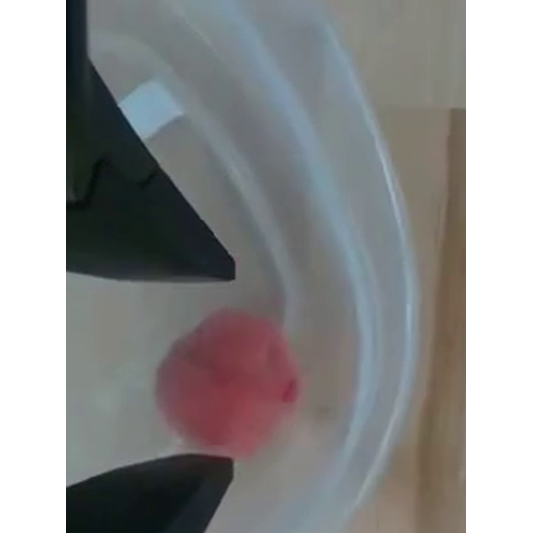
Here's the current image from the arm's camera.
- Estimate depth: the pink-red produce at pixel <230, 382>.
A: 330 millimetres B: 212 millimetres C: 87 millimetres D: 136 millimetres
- D
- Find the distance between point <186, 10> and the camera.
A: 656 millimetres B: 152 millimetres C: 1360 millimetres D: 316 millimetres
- B
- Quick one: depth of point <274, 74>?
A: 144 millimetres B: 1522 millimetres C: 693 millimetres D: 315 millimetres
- A
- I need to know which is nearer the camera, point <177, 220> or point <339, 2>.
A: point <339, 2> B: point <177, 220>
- B
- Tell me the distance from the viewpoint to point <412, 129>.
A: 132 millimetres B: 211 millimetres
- A
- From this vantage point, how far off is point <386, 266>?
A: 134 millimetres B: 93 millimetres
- A
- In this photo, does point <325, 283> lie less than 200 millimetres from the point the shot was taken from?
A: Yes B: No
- A
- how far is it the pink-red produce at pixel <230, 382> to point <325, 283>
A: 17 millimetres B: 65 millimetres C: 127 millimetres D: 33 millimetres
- D
